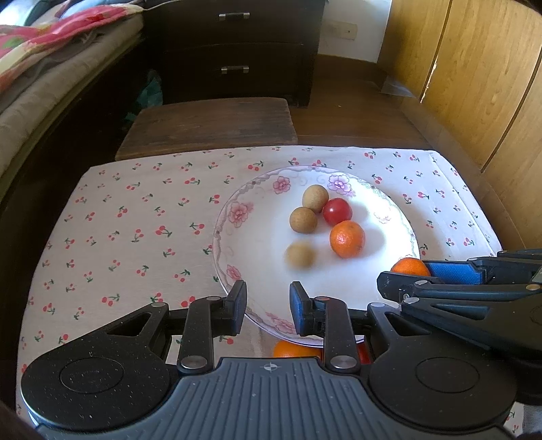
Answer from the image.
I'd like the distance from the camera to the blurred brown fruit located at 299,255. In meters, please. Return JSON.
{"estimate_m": 0.216}

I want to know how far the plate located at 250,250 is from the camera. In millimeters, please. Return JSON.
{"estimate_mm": 228}

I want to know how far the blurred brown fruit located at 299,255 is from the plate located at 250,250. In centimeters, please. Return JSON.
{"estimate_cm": 4.4}

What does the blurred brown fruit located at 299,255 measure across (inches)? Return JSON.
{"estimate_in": 1.1}

